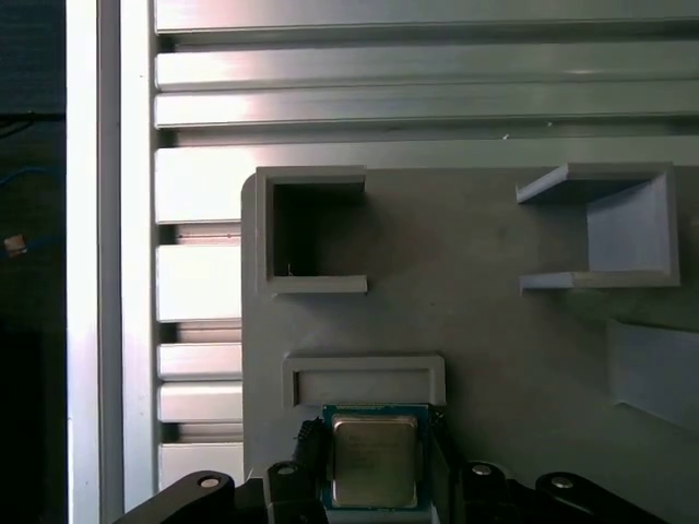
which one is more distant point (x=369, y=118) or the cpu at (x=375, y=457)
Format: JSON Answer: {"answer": "point (x=369, y=118)"}
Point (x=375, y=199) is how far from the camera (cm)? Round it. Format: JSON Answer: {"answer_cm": 17}
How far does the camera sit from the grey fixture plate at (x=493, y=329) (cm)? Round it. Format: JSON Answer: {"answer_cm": 17}
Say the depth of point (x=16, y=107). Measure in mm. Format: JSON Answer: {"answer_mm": 1066}
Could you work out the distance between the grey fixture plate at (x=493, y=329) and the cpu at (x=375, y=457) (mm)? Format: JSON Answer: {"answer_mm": 65}
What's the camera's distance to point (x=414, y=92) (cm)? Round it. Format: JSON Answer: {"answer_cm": 18}
